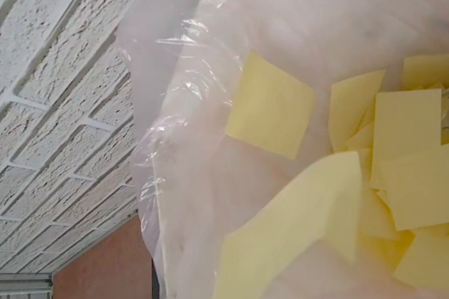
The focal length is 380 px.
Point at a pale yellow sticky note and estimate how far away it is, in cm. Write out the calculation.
Position in the image: (355, 91)
Opposite edges: (331, 142), (361, 75)
Size in pixels = √((361 - 331)² + (142 - 75)²) = 73 px
Actual size ≈ 6.0 cm
Depth = focal length · actual size / size in pixels = 380 · 6.0 / 73 = 31.2 cm
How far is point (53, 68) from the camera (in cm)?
41.3
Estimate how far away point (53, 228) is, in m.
0.737
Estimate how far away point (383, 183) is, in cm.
30.0
